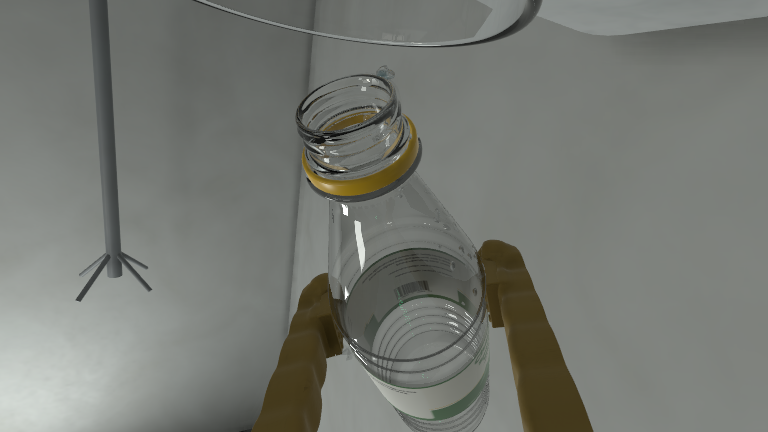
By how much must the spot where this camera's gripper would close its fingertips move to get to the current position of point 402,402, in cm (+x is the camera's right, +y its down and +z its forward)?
(-0.5, 4.8, -1.6)

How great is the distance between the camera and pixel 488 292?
13.0 centimetres

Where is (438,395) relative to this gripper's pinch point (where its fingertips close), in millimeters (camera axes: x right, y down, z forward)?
(9, 39, -28)

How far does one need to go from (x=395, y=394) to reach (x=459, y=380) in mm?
28

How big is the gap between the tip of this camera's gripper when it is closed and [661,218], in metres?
0.330

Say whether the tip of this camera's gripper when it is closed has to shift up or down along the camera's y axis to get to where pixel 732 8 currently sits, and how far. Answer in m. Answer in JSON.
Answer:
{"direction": "up", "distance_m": 0.184}

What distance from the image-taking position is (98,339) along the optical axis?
5.197ft

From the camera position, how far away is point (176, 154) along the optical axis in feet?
4.899

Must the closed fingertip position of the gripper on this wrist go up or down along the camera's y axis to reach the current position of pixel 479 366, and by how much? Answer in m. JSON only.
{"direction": "down", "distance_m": 0.031}

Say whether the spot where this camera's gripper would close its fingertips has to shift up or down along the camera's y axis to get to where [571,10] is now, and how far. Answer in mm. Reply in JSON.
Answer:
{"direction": "up", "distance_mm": 213}

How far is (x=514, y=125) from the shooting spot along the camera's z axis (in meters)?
0.535

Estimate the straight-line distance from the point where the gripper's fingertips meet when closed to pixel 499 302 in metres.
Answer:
0.050

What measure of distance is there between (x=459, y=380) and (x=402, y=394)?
0.023 meters

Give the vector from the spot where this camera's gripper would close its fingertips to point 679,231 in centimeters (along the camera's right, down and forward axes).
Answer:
(27.4, -1.7, 17.7)

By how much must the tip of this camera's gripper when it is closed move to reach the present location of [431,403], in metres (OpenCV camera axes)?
(0.007, 0.046, -0.022)

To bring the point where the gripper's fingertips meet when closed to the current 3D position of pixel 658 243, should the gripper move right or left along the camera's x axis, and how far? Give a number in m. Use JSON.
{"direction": "right", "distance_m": 0.266}

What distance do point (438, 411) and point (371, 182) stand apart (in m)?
0.124

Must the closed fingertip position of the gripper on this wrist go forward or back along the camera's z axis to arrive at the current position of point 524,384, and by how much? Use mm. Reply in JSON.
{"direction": "back", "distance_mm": 90}

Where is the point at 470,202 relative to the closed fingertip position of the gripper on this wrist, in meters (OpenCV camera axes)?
(0.138, -0.055, 0.452)

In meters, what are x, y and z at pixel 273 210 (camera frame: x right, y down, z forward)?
(-0.535, -0.027, 1.737)
